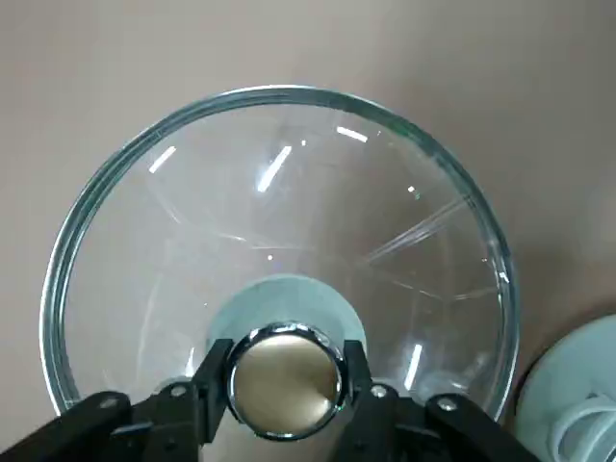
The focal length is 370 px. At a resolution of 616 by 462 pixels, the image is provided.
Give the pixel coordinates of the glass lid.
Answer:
(289,192)

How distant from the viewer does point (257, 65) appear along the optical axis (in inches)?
14.56

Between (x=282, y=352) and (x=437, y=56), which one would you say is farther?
(x=437, y=56)

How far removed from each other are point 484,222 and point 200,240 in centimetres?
15.0

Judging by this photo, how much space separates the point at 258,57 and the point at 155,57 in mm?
104

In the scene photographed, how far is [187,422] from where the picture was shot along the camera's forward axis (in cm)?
8.9

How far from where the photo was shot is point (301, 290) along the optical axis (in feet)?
0.465

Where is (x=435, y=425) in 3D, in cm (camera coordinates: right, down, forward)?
(3.3, 4.9, 9.6)

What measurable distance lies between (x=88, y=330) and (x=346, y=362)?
0.438ft

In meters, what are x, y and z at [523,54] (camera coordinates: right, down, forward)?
(0.206, -0.175, 0.356)

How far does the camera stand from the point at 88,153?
1.291 feet

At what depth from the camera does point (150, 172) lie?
0.184m

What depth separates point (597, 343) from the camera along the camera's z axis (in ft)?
1.181

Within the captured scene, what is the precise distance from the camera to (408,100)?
369 mm

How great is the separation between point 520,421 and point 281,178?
1.221 feet

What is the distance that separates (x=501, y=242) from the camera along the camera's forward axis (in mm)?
168

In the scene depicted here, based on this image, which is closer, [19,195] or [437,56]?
[437,56]

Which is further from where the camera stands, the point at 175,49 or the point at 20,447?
the point at 175,49
